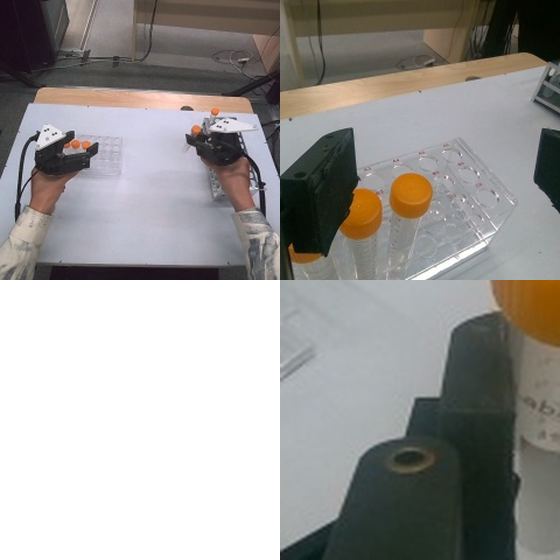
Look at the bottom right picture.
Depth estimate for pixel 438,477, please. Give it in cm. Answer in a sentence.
Relative to the camera, pixel 438,477 sits at a depth of 6.4cm.
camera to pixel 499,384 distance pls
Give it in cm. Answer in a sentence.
Pixel 499,384 is at a depth of 7.2cm.
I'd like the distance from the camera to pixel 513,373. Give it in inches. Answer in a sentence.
In this image, the depth of pixel 513,373 is roughly 2.9in.
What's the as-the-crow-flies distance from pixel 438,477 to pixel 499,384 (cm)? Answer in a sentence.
The distance separating pixel 438,477 and pixel 499,384 is roughly 1.5cm.
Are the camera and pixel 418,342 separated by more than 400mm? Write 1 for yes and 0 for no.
0
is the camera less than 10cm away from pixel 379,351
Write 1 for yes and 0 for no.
0
